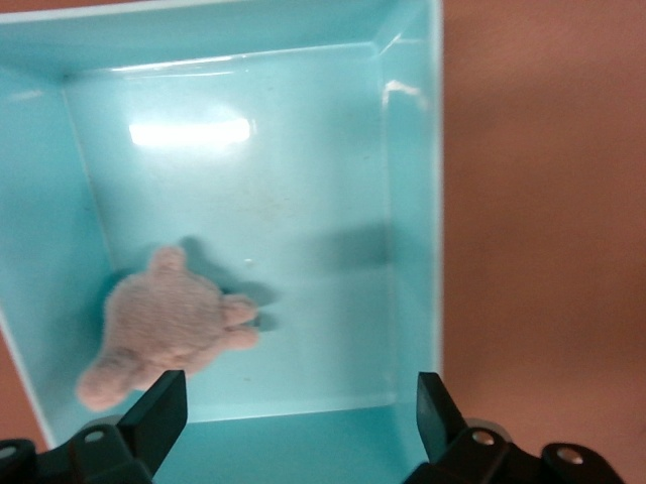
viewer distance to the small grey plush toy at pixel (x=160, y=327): 25.1 cm
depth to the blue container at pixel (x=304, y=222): 30.0 cm
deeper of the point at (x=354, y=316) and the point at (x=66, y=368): the point at (x=354, y=316)
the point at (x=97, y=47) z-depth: 21.9 cm
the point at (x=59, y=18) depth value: 17.0 cm
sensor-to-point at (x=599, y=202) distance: 30.3 cm
